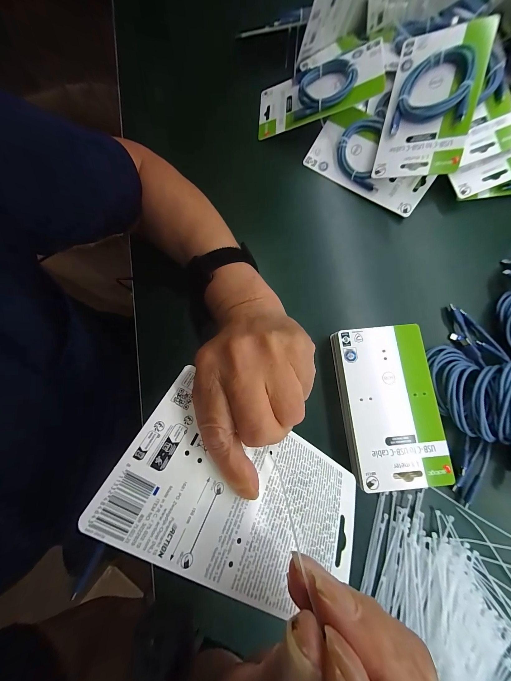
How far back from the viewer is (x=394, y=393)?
0.913ft

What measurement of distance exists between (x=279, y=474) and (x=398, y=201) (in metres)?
0.395

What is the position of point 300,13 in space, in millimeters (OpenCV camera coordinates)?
(67, -489, 360)

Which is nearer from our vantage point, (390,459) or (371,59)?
(390,459)

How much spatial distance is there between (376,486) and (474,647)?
0.175 m

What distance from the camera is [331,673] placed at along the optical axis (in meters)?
0.072

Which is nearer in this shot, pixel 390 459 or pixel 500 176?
pixel 390 459

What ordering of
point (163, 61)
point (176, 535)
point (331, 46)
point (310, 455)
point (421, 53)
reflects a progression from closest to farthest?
point (176, 535) < point (310, 455) < point (421, 53) < point (163, 61) < point (331, 46)

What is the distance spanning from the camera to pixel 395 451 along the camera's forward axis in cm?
26.6

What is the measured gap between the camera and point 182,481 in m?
0.137

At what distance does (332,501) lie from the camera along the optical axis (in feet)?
0.613

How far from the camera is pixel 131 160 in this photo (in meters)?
0.247

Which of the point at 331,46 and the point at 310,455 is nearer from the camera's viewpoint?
the point at 310,455

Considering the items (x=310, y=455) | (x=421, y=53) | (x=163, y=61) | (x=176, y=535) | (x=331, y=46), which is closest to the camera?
(x=176, y=535)

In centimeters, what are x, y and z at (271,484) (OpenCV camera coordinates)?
(1.1, 9.7, 16.2)

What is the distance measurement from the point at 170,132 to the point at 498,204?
611mm

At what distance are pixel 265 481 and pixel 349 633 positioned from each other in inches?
3.30

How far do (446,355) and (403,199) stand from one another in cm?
22.8

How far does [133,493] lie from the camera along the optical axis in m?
0.124

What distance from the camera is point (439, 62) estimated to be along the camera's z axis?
0.304 metres

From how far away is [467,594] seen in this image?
0.253 metres

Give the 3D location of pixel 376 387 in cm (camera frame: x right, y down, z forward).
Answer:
(14.1, 5.5, 28.0)

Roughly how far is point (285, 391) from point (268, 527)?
0.087 metres
